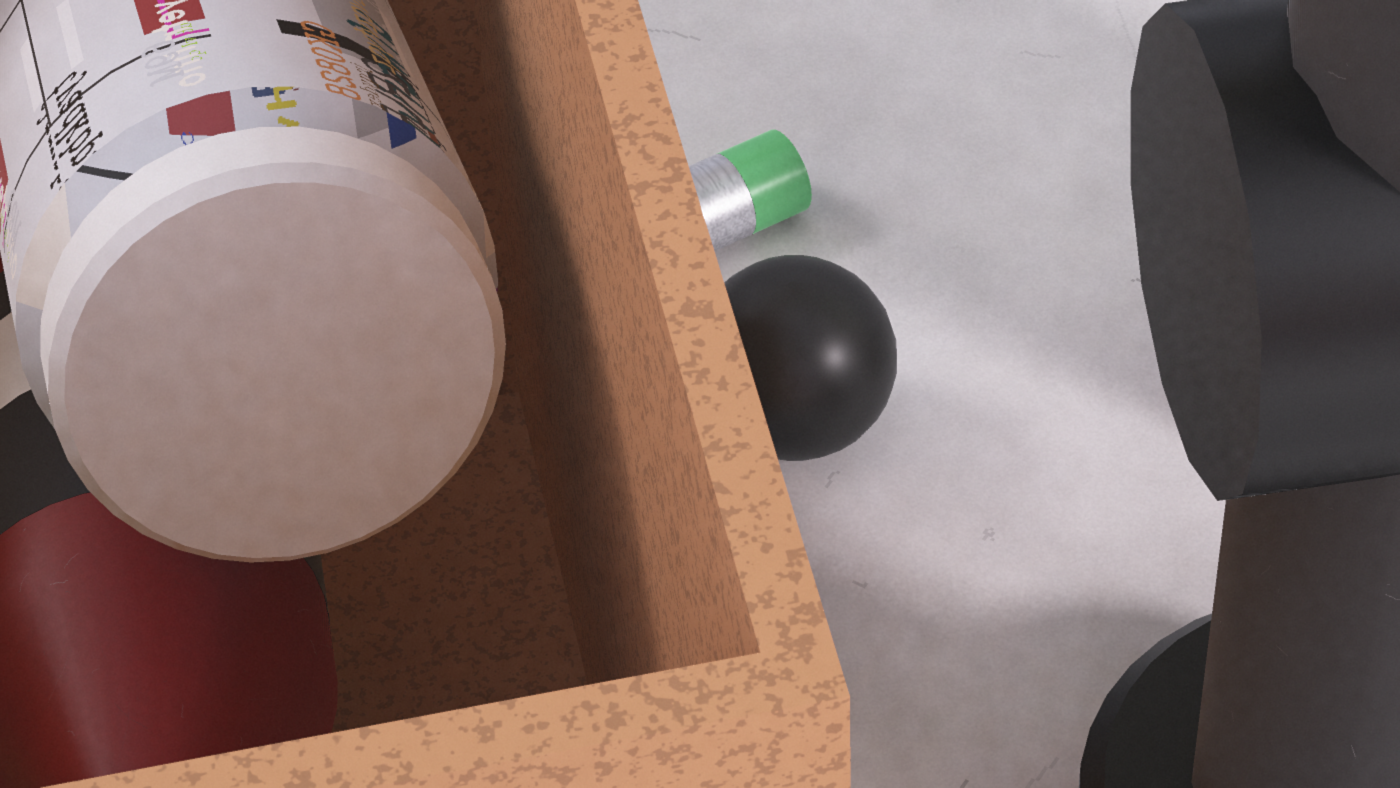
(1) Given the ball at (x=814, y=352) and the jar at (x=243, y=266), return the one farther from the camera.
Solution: the ball
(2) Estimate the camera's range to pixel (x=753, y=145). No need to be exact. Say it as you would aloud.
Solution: sixty-nine centimetres
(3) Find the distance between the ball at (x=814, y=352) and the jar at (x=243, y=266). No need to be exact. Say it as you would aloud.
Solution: nineteen centimetres
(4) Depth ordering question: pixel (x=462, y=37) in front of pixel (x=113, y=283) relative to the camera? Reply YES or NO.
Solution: NO
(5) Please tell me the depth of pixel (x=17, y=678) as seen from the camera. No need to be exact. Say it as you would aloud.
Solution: forty-eight centimetres
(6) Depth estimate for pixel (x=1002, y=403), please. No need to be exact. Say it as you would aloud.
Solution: sixty-six centimetres
